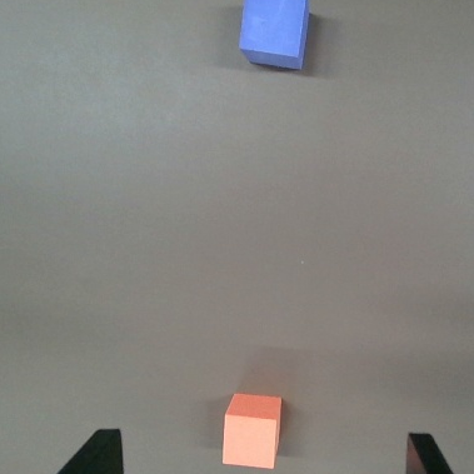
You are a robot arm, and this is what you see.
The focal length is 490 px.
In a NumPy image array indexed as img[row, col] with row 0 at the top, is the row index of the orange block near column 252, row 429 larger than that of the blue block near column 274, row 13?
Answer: yes
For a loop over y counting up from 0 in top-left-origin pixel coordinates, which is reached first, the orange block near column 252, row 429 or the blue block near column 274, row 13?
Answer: the blue block
